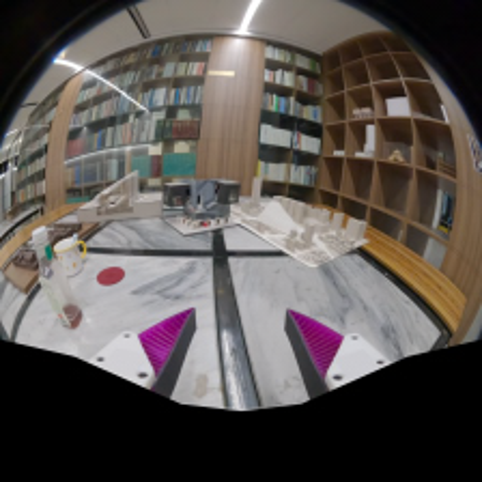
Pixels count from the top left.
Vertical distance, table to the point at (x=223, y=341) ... 0 cm.
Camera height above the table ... 28 cm.
